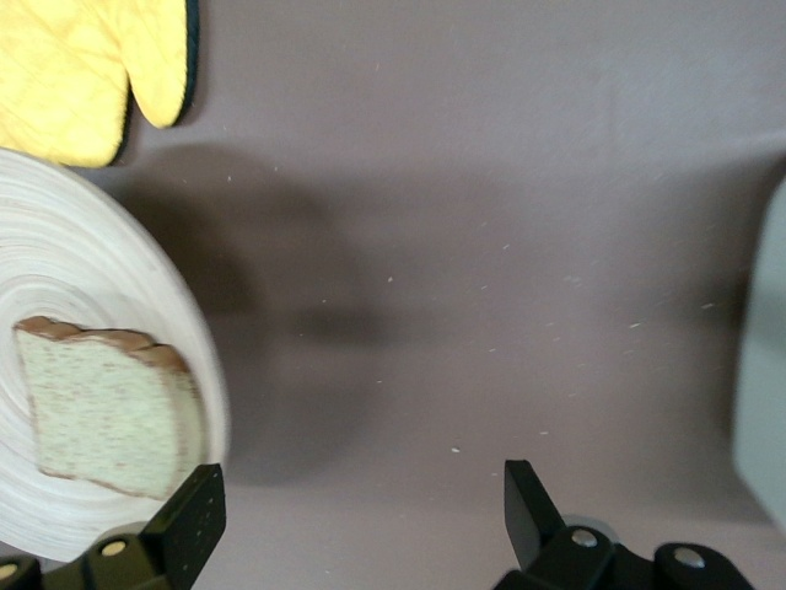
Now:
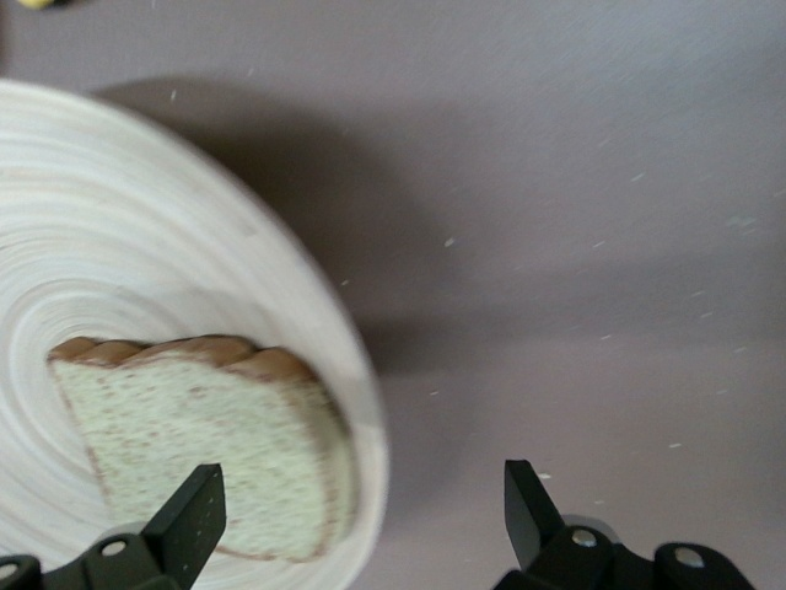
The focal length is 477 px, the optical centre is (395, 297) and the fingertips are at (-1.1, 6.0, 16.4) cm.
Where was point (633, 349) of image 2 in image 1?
[510, 359]
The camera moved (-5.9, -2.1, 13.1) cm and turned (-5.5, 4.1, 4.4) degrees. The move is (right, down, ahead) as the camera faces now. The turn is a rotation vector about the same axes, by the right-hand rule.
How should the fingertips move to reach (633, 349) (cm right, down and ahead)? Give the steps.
In image 1: (510, 359)
Lens distortion: small
Without the rotation = (510, 359) rotated by (5.5, -4.1, -4.4) degrees = (476, 305)
Parallax in x = 476 - 633 = -157 px
Pixels from centre = 476 - 395 = 81 px
Depth = (focal length * move right - pixels from centre * move ahead) / parallax = (477 * (-5.9) - 81 * 13.1) / (-157) = (-2814.3 - 1061.1) / (-157) = -3875.4 / (-157) = 24.7 cm
Right of the camera = (x - centre x) * depth / focal length = (633 - 395) * 24.7 / 477 = 12.3 cm
Down from the camera = (y - centre y) * depth / focal length = (349 - 297) * 24.7 / 477 = 2.7 cm
From the fingertips = (right, down, depth) - fingertips = (12.3, 2.7, 24.7) - (-1.1, 6.0, 16.4) = (13.4, -3.3, 8.3) cm
Is that point where the fingertips would close? no
